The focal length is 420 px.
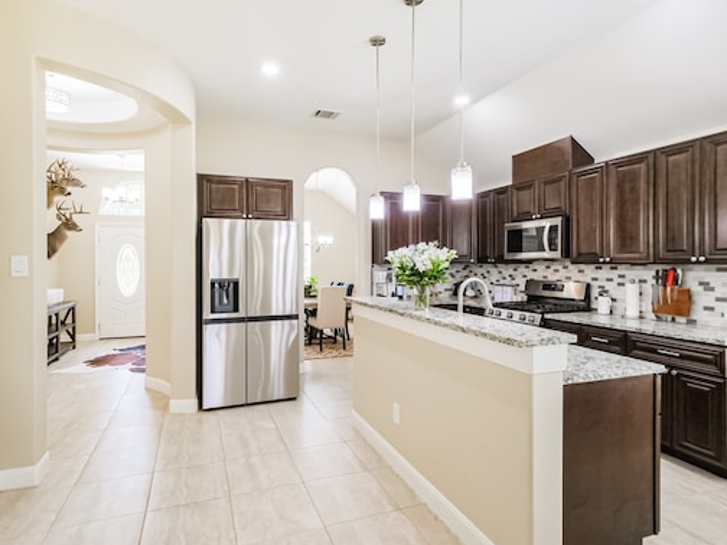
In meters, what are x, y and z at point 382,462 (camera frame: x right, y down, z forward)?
(0.13, 1.34, 3.00)

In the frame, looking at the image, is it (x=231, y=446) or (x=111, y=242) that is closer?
(x=231, y=446)

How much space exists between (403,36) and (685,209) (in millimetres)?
2411

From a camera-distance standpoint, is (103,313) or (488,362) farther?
(103,313)

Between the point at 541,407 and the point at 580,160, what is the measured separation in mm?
3228

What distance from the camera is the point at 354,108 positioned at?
4.47 m

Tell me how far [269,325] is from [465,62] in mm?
2973

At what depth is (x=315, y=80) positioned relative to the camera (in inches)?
148

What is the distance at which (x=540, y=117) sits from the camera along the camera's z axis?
13.4ft

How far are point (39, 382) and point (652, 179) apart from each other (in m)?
4.64

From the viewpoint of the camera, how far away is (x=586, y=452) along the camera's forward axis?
6.11 ft

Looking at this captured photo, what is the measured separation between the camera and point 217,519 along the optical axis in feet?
7.55

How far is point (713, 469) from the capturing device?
2.88m

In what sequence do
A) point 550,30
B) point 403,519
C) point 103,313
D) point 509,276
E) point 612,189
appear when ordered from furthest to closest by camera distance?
point 103,313, point 509,276, point 612,189, point 550,30, point 403,519

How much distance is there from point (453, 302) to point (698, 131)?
9.40ft

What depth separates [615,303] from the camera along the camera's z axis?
13.3 feet

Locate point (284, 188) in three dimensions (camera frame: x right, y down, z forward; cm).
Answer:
(-84, -90, 434)

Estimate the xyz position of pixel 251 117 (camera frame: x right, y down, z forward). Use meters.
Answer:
(-1.30, -1.79, 4.67)

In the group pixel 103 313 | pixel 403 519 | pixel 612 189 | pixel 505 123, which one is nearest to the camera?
pixel 403 519

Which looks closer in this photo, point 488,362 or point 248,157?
point 488,362

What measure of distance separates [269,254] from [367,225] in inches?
67.3

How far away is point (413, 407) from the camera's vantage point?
2677 millimetres

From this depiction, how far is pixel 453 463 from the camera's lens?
7.45ft
